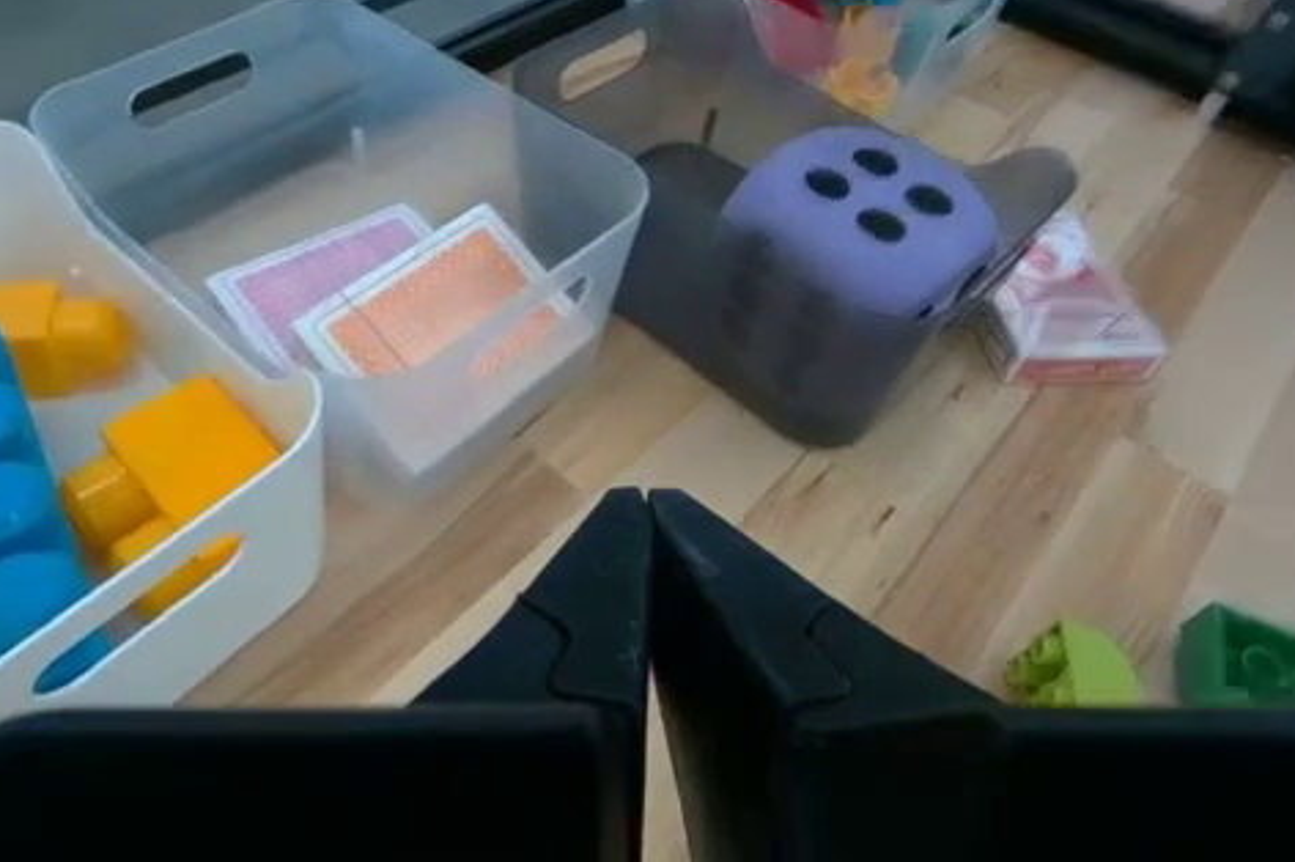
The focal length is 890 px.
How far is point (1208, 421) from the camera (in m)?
0.365
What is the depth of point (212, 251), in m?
0.387
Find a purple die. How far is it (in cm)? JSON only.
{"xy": [871, 215], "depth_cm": 30.4}
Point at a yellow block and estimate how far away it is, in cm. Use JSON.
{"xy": [69, 336], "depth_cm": 32.2}
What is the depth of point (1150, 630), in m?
0.301
